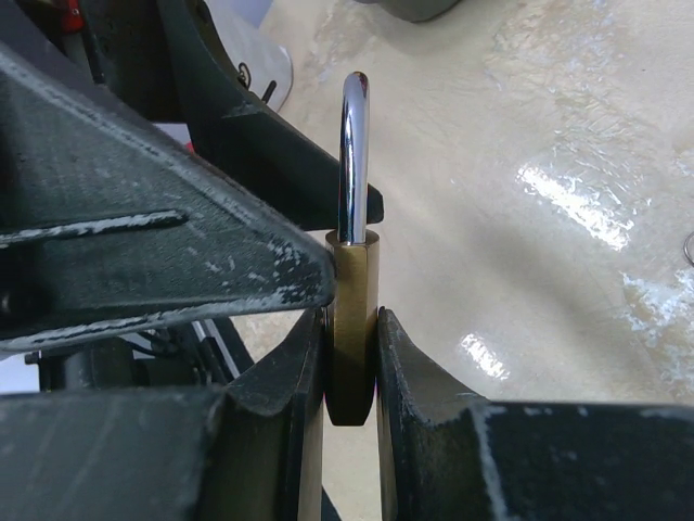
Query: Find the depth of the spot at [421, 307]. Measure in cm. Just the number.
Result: 31.6
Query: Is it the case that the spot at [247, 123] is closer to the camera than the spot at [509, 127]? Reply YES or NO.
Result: YES
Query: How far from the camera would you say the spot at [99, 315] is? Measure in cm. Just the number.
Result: 9.5
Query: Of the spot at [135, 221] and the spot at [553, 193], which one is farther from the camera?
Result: spot at [553, 193]
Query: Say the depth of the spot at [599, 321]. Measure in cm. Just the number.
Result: 24.4
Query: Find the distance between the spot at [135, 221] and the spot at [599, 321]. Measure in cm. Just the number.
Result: 24.6
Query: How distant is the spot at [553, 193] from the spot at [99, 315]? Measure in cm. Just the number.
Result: 26.1
